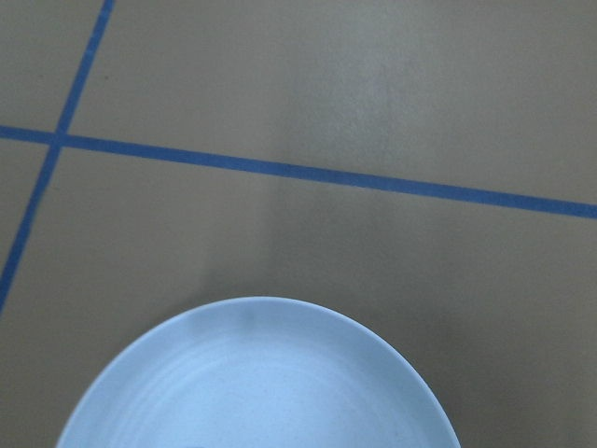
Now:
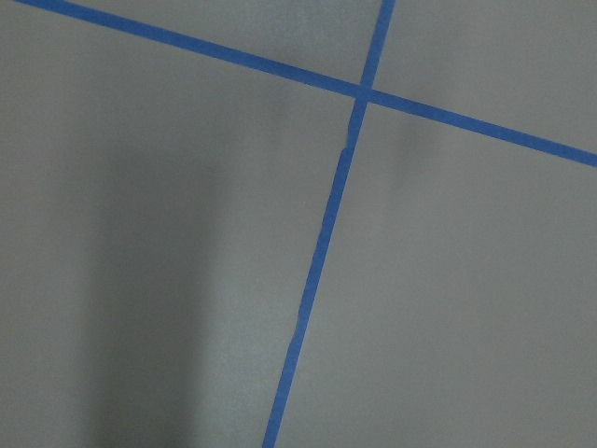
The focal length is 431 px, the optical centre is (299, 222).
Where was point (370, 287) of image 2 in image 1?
out of view
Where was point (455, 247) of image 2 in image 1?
out of view
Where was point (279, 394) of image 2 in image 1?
out of view
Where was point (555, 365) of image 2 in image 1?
out of view
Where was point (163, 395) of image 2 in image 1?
out of view
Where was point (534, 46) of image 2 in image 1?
out of view
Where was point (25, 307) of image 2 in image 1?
out of view
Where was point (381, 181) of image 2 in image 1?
out of view
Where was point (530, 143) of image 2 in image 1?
out of view
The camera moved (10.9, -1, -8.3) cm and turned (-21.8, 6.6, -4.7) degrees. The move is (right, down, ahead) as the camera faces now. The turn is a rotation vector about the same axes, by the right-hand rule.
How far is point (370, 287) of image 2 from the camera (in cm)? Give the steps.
Same point in image 1: out of view, so can't triangulate
Estimated depth ≈ 34.8 cm
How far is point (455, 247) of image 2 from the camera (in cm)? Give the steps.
Same point in image 1: out of view, so can't triangulate
Estimated depth ≈ 35.1 cm
